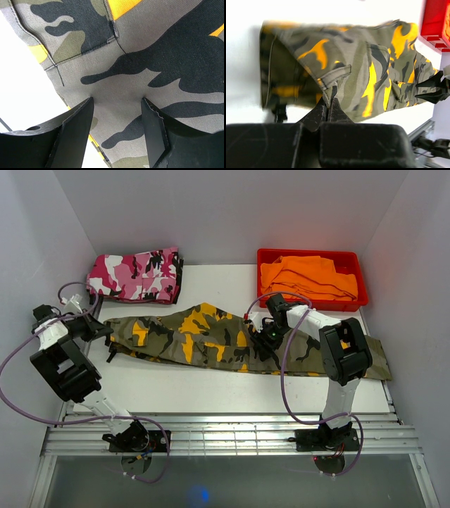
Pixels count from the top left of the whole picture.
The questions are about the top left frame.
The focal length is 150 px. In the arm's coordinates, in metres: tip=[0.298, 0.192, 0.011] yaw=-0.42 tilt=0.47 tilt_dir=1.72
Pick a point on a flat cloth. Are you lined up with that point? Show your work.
Flat cloth: at (166, 51)
Spot straight below the gripper: (117, 101)
Gap right in the image ≈ 0.040 m
Gap up in the image ≈ 0.054 m
Image right, in the arm's axes = (cos(yaw), sin(yaw)) = (cos(-0.42), sin(-0.42)) = (0.913, -0.408)
Image up, in the arm's axes = (-sin(yaw), cos(yaw)) = (0.408, 0.913)
Move = gap right × image right + gap up × image up = 0.040 × (0.913, -0.408) + 0.054 × (0.408, 0.913) = (0.059, 0.033) m
Target = tip + move = (0.298, 0.192) + (0.059, 0.033) = (0.357, 0.225) m
Distance to move = √(0.059² + 0.033²) = 0.068 m
Lined up (within 0.02 m)? 0.068 ≥ 0.02, so no
